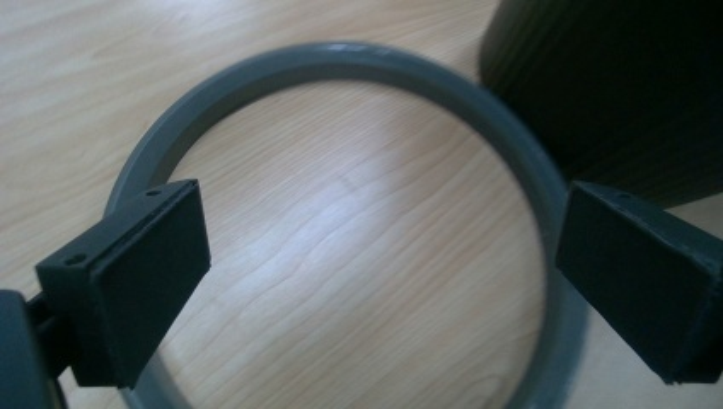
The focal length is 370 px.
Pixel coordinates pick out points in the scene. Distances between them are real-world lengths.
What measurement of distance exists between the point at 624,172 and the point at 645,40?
79mm

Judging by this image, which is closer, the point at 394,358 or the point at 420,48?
the point at 394,358

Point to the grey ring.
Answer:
[341, 65]

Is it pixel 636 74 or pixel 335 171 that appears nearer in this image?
pixel 636 74

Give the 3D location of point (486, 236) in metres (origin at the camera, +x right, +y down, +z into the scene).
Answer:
(0.075, 0.019, 0.222)

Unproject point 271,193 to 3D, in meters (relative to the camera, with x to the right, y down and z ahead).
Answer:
(-0.052, -0.006, 0.214)

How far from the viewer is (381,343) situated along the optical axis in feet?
0.632

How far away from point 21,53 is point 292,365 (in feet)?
0.820

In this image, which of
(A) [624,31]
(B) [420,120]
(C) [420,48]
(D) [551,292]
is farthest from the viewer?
(C) [420,48]

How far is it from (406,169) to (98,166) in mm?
178

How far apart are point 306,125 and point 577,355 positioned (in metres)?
0.200

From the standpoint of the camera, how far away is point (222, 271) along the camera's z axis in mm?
195

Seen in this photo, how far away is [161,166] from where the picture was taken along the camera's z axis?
203 millimetres

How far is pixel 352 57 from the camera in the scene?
0.238m

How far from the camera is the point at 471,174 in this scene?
0.237 metres

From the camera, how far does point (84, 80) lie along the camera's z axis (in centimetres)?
22.5

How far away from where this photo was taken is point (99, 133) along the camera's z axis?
8.42 inches

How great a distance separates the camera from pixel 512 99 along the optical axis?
0.765ft
